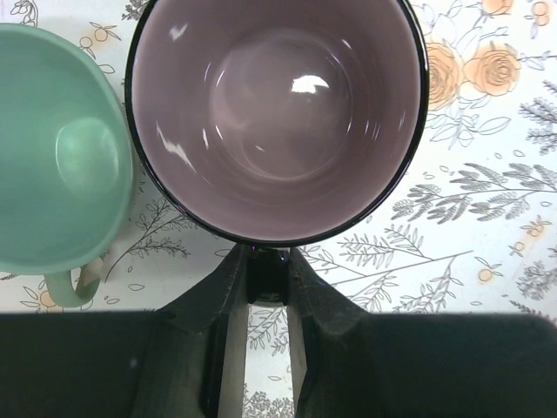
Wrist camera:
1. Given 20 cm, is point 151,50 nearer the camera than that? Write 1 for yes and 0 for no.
1
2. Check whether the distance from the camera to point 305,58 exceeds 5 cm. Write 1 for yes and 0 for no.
1
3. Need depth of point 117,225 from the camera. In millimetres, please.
136 mm
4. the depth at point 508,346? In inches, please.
1.2 in
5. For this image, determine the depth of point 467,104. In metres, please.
0.199 m
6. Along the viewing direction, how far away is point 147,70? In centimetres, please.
10.4 cm
